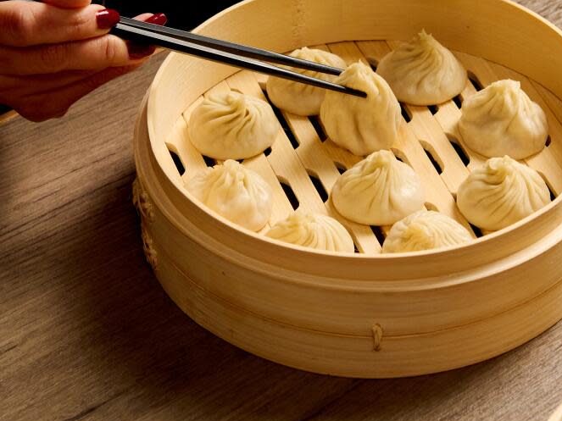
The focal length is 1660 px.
Query: the soup dumpling at pixel 423,71 how wide
(Unit: millimetres) No need to be exact. Say it as you would aloud.
Result: Fifty-one millimetres.
Query: Pick the nearer of the soup dumpling at pixel 423,71 and the steamer basket rim at pixel 393,256.
Result: The steamer basket rim.
Query: How far is the soup dumpling at pixel 423,71 from the steamer basket rim at pixel 393,256 in millimetres? No need to be exact. Say it as you would aloud.
Result: One hundred eighty-two millimetres.
